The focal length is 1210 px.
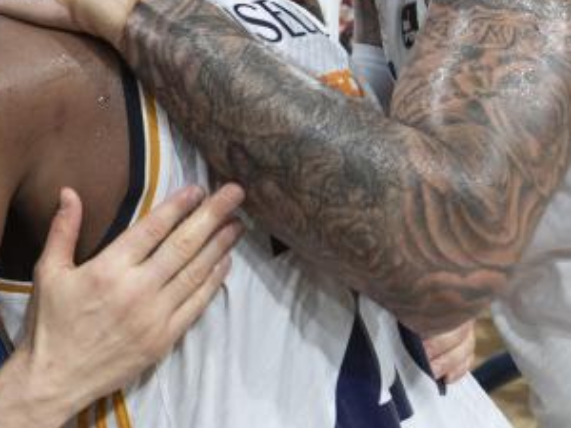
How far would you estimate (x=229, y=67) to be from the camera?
4.10 ft

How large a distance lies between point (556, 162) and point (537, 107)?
0.07 meters

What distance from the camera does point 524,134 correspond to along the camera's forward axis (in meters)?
1.32

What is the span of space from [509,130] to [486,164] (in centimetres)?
6

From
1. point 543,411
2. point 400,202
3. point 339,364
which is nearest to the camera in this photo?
point 400,202

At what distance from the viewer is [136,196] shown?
1.32 meters

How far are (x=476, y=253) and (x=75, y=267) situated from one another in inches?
17.0

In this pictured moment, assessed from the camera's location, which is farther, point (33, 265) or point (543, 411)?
point (543, 411)

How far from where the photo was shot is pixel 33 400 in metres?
1.35

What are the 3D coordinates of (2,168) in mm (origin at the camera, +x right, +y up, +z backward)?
(-284, 45, -1206)

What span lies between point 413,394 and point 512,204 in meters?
0.37

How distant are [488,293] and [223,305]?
299 millimetres

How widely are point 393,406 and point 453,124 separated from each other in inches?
15.3

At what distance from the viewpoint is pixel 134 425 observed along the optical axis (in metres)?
1.43

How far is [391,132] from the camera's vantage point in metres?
1.27

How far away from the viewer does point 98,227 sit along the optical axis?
133 cm

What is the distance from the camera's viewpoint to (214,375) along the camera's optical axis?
4.61 ft

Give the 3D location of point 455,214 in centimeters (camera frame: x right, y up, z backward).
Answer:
(17, 0, -126)

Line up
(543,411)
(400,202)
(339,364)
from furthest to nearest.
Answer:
(543,411)
(339,364)
(400,202)

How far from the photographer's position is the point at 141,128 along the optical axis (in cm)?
131

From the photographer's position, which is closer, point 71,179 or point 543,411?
point 71,179

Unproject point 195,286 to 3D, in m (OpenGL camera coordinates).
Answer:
(-0.10, -0.08, -1.34)

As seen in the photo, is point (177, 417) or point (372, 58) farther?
point (372, 58)
